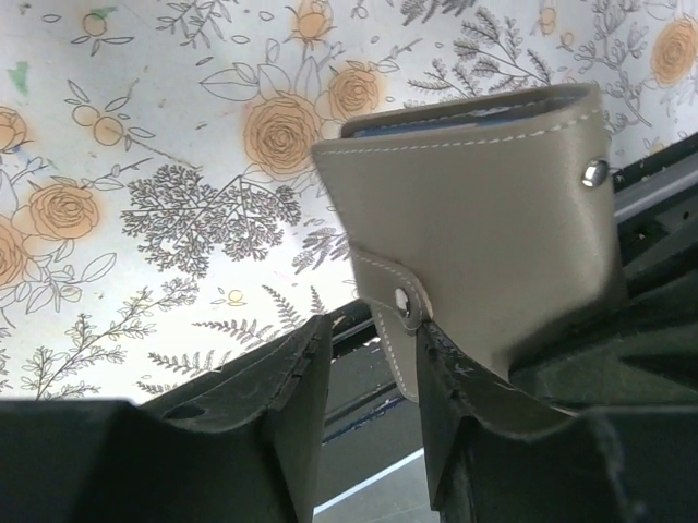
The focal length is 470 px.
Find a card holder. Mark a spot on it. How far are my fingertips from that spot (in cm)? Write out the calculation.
Where the fingertips would meet: pixel (370, 325), depth: about 14.9 cm
Card holder: pixel (466, 180), depth: about 10.2 cm
Forward = object depth - fingertip depth = 10.2 - 14.9 = -4.7 cm
Right of the fingertips: about 2.2 cm
Down from the fingertips: about -3.7 cm
Straight-line distance = sqrt(forward^2 + right^2 + down^2) = sqrt((-4.7)^2 + 2.2^2 + (-3.7)^2) = 6.4 cm
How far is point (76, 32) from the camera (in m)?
0.187
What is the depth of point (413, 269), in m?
0.126
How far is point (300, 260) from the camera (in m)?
0.266
